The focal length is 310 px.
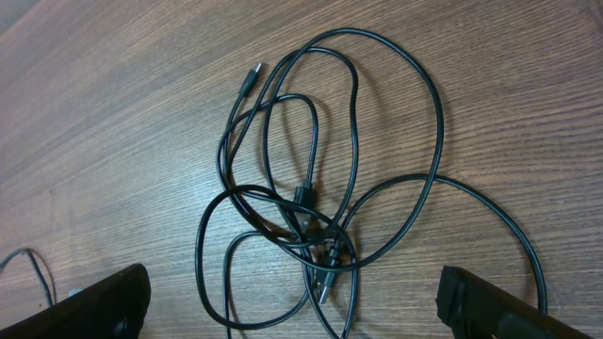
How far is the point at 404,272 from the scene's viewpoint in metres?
0.172

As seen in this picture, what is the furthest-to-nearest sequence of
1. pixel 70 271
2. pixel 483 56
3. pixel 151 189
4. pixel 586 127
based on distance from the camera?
pixel 70 271
pixel 151 189
pixel 483 56
pixel 586 127

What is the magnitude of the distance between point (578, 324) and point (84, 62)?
18.64 inches

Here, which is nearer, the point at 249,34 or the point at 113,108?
the point at 249,34

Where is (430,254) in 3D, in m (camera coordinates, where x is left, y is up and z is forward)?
(-0.073, -0.047, 0.168)

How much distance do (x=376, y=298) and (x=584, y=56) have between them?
165mm

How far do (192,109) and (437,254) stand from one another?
217 millimetres

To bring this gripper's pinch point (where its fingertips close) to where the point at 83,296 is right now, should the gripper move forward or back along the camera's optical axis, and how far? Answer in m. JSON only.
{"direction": "back", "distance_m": 0.025}

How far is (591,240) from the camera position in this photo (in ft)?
0.457

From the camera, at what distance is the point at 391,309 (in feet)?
0.567

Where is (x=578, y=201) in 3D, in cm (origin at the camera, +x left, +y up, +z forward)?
(-13.2, -1.5, 14.3)

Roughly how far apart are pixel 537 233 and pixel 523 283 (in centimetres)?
2.6

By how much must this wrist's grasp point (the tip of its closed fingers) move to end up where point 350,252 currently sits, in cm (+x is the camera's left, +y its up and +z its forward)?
(-3.1, -1.5, 8.8)

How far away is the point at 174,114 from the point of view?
0.272 meters

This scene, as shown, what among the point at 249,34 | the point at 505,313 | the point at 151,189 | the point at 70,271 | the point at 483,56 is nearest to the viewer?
the point at 505,313

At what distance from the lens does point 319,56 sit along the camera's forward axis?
0.215 m

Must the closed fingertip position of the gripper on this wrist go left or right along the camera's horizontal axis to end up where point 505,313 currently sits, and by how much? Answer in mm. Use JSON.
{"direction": "right", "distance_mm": 47}

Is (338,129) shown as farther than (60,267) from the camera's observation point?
No

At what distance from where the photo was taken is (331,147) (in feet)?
0.664

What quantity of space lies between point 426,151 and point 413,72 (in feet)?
0.163

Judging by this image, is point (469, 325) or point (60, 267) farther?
point (60, 267)

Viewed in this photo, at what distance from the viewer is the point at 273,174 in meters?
0.219

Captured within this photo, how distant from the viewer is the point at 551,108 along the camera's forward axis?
152 mm

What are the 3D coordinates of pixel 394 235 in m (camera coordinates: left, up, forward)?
(-0.056, -0.039, 0.177)

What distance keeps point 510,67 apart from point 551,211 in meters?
0.078

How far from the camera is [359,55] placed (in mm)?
202

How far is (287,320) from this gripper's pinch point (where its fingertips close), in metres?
0.123
